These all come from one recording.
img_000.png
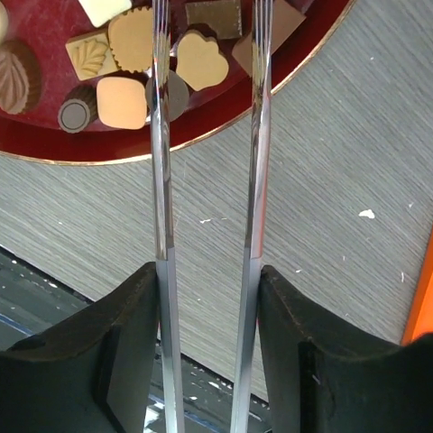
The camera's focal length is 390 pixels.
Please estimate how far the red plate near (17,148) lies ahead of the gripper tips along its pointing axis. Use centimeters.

approximately 8.4 cm

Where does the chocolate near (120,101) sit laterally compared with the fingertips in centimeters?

left 4.6 cm

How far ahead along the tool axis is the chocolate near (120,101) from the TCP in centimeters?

approximately 9.9 cm

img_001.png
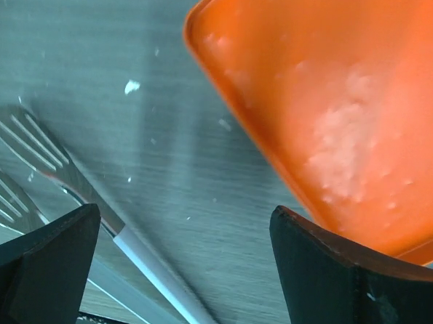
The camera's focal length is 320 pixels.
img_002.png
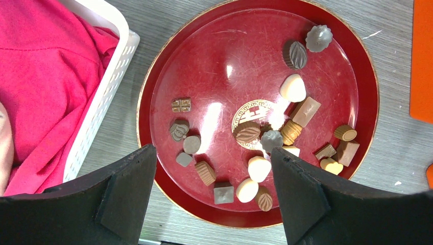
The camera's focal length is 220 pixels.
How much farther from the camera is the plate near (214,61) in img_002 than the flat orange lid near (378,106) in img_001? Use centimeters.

8.6 cm

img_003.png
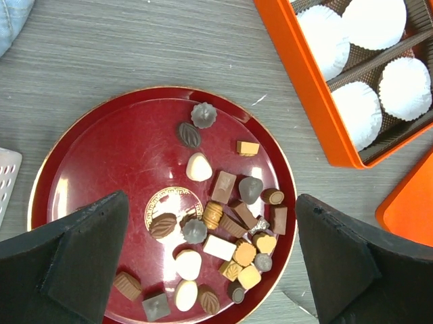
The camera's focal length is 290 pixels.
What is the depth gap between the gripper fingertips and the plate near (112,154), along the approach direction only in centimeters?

approximately 14.0 cm

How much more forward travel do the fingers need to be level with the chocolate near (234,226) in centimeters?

approximately 8.4 cm

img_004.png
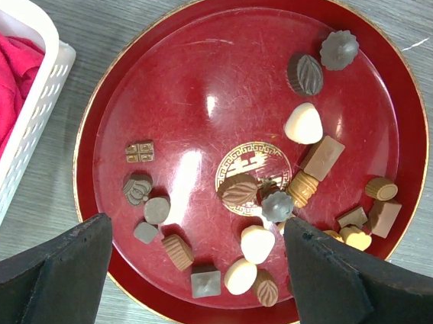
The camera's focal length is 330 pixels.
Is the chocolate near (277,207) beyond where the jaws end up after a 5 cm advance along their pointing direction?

yes

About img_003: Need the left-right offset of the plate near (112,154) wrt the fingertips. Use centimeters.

left 11.6 cm

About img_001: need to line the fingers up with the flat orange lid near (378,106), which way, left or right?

right

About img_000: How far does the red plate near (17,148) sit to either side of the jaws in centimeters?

left 10.4 cm

